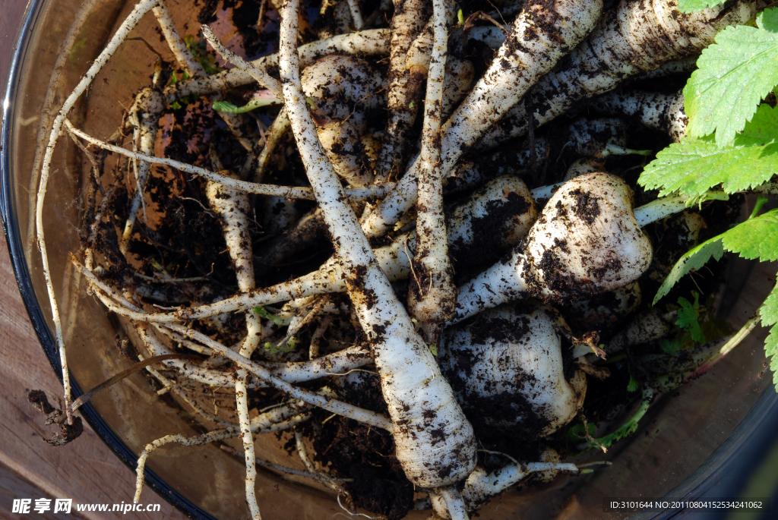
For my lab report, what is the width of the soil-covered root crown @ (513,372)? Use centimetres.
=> Around 6.7 centimetres, I'd say.
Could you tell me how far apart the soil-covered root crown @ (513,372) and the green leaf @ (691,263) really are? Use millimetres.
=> That's roughly 95 millimetres.
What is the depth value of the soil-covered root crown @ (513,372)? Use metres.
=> Roughly 0.274 metres.
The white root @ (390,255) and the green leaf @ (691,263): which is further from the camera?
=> The more distant is the white root.
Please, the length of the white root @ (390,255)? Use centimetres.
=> Estimated 21.8 centimetres.
